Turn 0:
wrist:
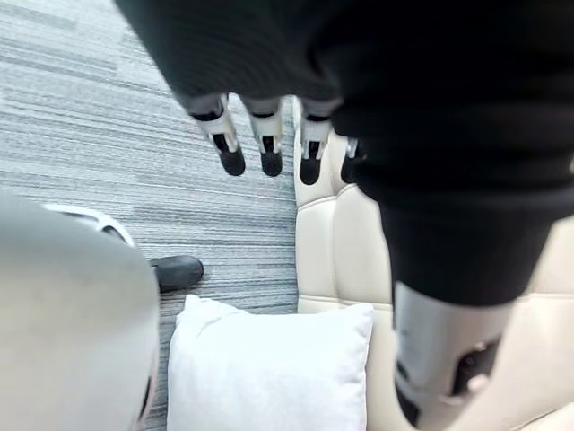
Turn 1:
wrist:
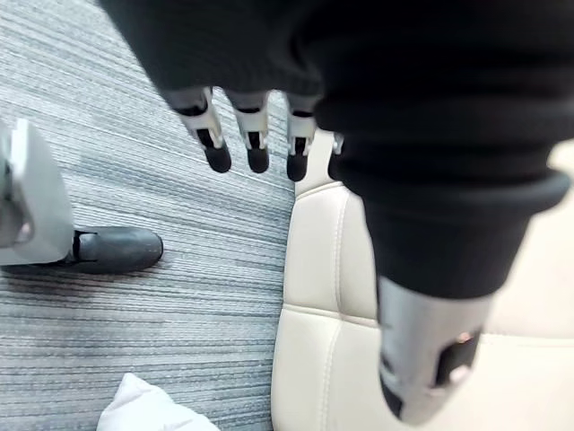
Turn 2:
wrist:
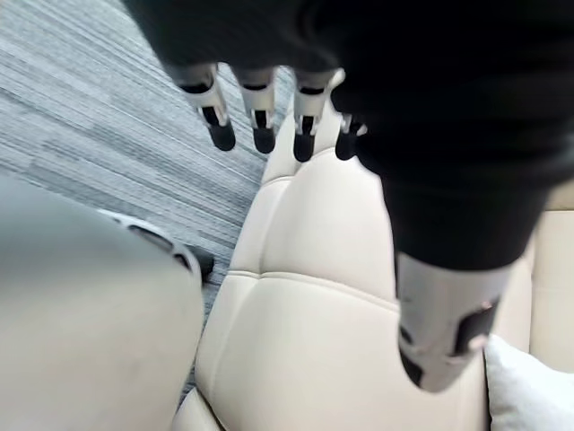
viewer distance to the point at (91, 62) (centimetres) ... 51.0
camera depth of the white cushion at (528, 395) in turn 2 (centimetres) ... 35.5
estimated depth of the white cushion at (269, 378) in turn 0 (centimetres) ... 32.6
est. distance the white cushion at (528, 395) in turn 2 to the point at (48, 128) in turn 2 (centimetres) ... 83.9
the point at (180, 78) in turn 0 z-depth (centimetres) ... 7.1
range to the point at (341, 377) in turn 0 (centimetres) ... 30.3
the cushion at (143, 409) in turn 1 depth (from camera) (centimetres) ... 34.2
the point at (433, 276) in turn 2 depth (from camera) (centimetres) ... 5.8
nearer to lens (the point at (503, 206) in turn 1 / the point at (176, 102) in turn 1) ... point at (503, 206) in turn 1
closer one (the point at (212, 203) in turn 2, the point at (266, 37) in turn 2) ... point at (266, 37) in turn 2
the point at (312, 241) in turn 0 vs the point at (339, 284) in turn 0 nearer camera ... point at (339, 284) in turn 0
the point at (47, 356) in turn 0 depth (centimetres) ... 10.4
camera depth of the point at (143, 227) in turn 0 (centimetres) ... 53.5
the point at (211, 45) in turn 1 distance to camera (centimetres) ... 6.1
